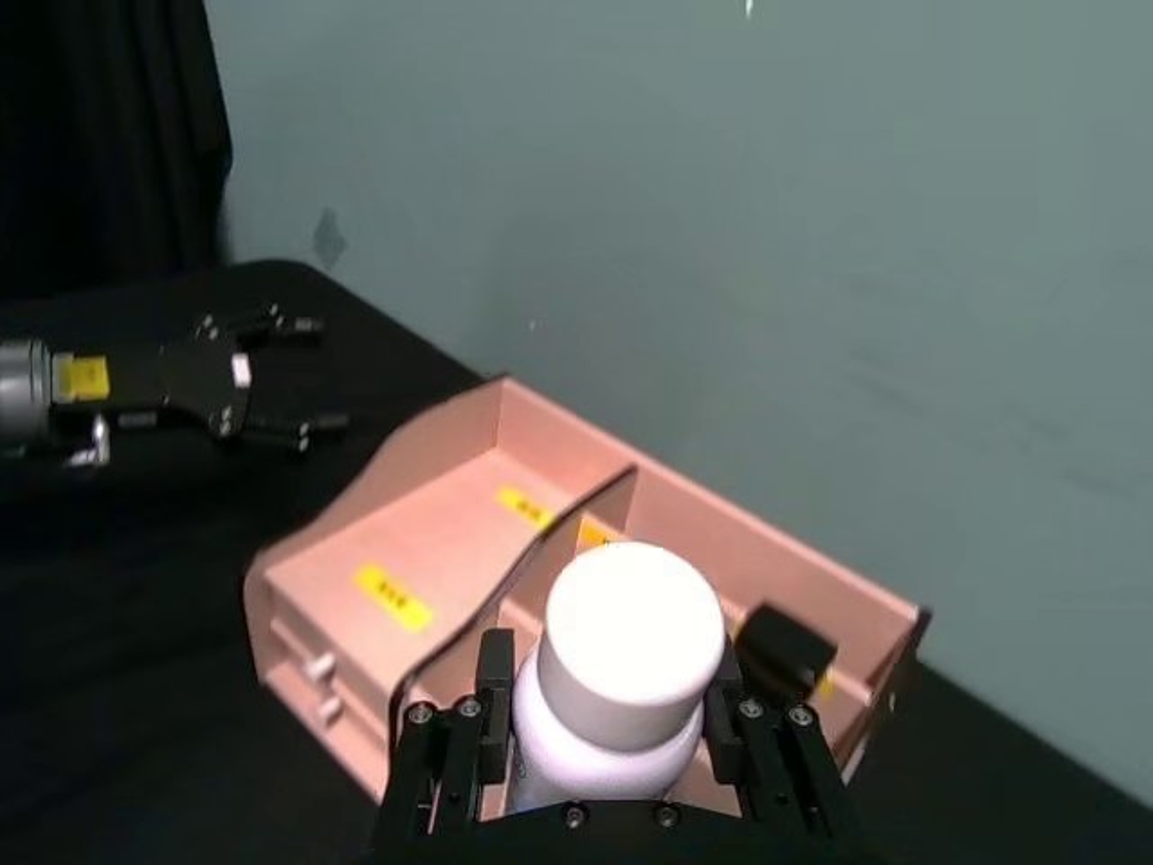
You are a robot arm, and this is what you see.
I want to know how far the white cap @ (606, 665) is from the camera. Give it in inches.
approximately 4.8 in
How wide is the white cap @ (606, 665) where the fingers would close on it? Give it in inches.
approximately 1.2 in
